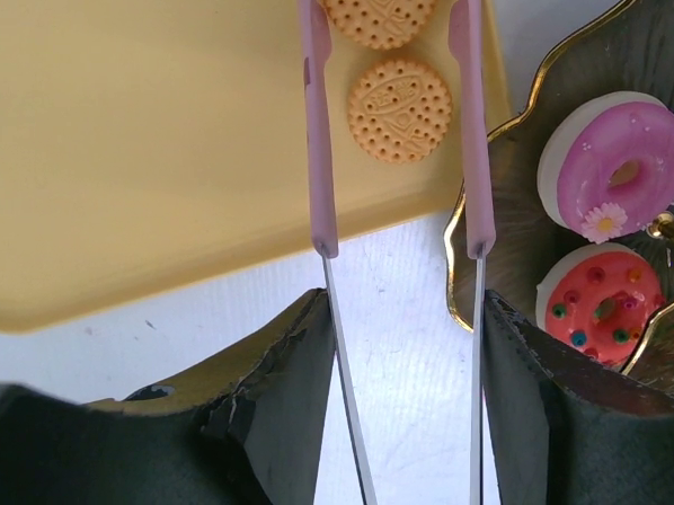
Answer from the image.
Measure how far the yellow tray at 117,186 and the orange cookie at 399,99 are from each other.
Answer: distance from the yellow tray at 117,186 to the orange cookie at 399,99 is roughly 0.147 m
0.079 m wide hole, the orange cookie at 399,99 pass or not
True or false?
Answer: true
